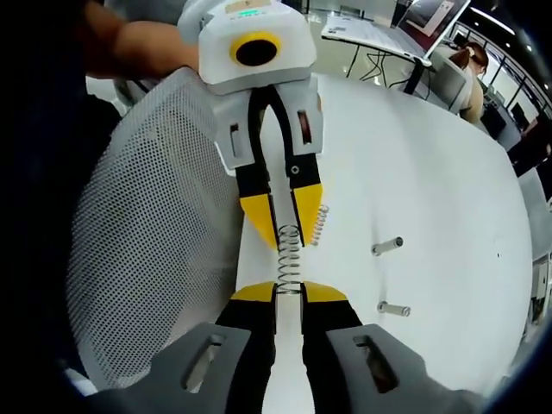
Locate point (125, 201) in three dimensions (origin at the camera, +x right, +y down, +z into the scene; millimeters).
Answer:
(-144, -3, 120)

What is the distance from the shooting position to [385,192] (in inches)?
9.99

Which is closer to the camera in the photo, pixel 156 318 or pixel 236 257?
pixel 156 318

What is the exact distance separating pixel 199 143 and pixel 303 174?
14.6 cm

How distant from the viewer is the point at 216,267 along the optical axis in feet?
0.708

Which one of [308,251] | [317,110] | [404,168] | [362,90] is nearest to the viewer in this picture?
[317,110]

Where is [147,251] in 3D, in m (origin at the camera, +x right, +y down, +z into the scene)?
(-0.133, 0.046, 0.139)

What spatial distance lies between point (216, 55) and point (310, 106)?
2.97 inches

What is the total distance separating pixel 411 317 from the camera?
0.174m

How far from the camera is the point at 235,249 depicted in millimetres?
251

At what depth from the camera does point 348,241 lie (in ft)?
0.739

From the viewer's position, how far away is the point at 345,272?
209mm

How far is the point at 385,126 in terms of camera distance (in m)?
0.317

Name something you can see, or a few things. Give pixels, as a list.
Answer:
- loose spring [319,224]

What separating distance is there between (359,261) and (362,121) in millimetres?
273

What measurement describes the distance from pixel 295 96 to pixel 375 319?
0.860 ft

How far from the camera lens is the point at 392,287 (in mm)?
196

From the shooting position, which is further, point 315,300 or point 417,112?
point 417,112
